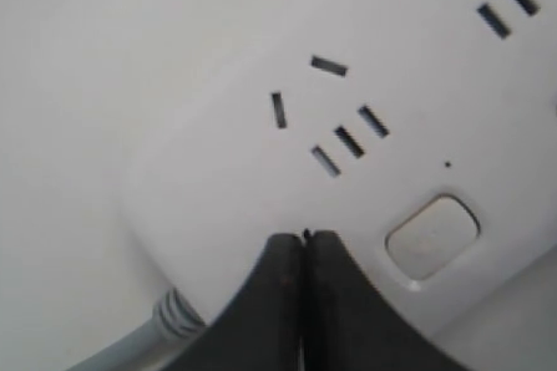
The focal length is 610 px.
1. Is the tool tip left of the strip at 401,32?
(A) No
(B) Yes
(B) Yes
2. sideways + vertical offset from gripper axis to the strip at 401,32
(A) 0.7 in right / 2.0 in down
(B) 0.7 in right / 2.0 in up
(B) 0.7 in right / 2.0 in up
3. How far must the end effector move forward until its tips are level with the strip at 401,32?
0.4 in
